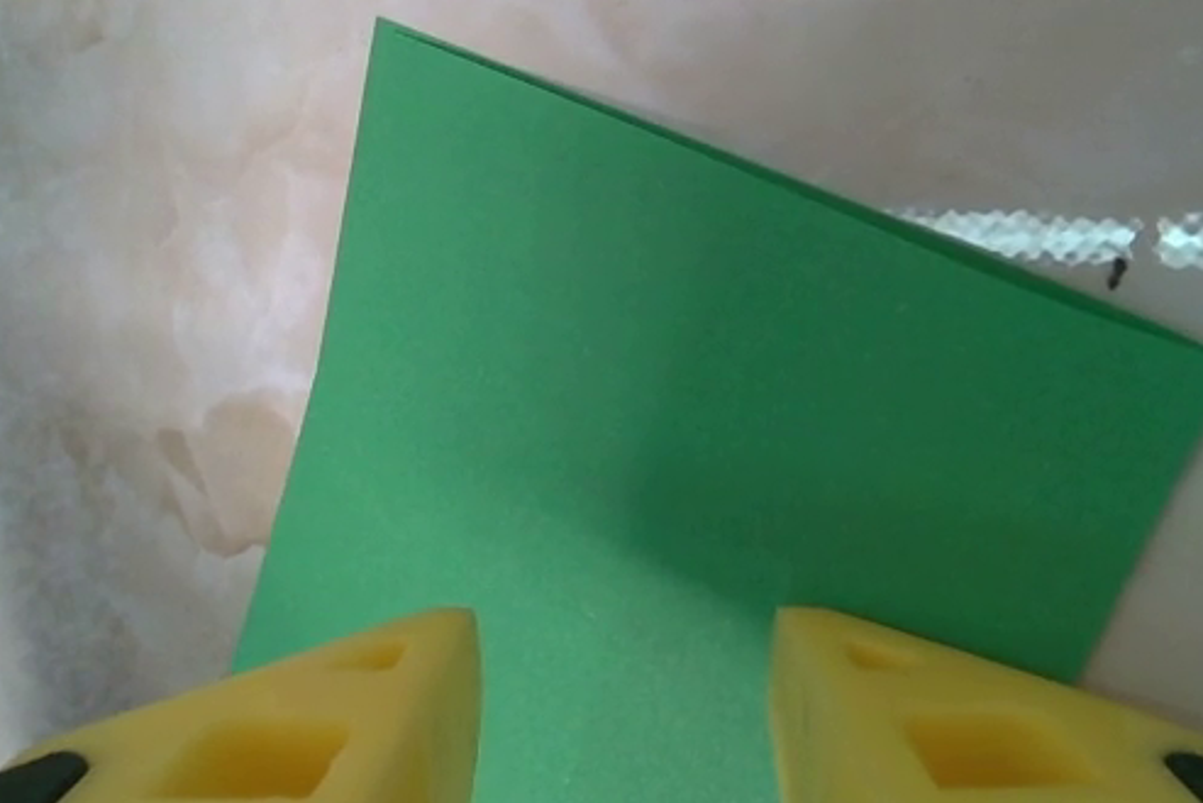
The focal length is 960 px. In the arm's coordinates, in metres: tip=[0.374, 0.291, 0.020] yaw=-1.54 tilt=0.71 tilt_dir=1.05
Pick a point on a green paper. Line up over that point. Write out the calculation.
Green paper: pixel (652, 391)
Where the gripper would land: (680, 620)
Offset right in the picture ≈ -0.003 m
Offset up in the picture ≈ 0.024 m
Picture right, in the arm's axes = (cos(yaw), sin(yaw)) = (cos(-1.54), sin(-1.54)) = (0.031, -1.000)
Picture up, in the arm's axes = (-sin(yaw), cos(yaw)) = (1.000, 0.031)
Move = offset right × picture right + offset up × picture up = -0.003 × (0.031, -1.000) + 0.024 × (1.000, 0.031) = (0.024, 0.004) m
Target = tip + move = (0.374, 0.291) + (0.024, 0.004) = (0.398, 0.295) m
Length of the move = √(0.024² + 0.004²) = 0.024 m
Lined up before the move (within 0.02 m)? 0.024 ≥ 0.02, so no
